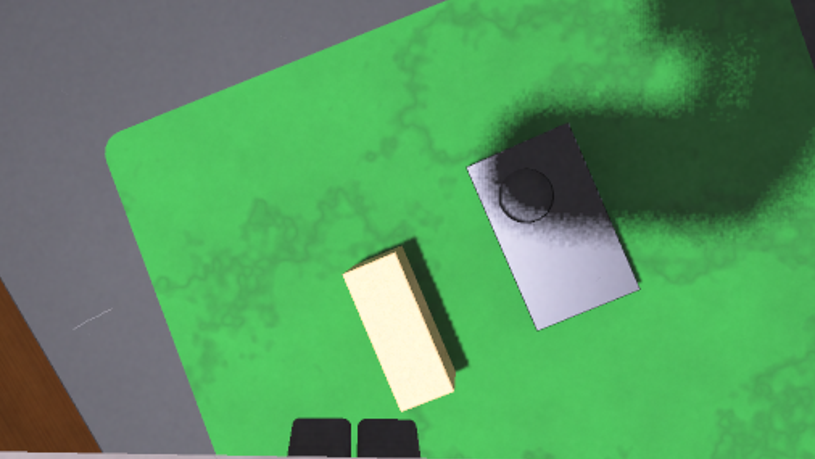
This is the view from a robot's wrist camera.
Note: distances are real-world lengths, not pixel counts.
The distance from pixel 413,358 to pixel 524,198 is 10.7 cm.
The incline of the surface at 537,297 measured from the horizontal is 0 deg.
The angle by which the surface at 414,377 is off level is 0 deg.
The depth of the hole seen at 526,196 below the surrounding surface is 0.9 cm.
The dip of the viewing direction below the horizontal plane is 85 deg.
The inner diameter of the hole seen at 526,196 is 2.9 cm.
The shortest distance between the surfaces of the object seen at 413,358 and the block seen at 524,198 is 5.0 cm.
